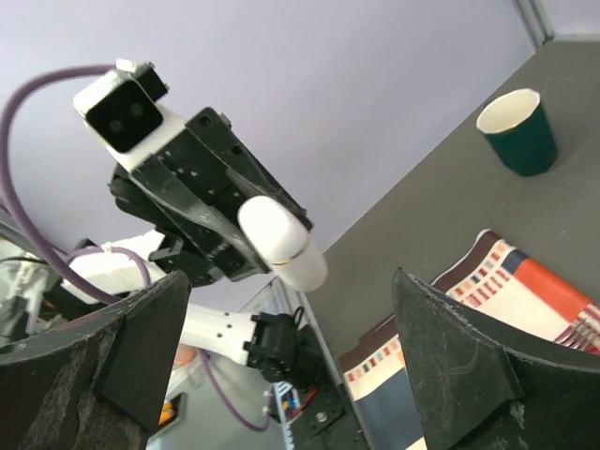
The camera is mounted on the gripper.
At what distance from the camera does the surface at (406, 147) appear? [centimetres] 81.4 centimetres
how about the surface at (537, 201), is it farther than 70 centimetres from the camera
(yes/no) no
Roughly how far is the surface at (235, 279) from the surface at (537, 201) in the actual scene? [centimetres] 48.8 centimetres
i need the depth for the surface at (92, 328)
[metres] 0.086 metres
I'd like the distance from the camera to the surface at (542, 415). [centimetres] 6.0 centimetres
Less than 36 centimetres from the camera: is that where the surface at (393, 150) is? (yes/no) no
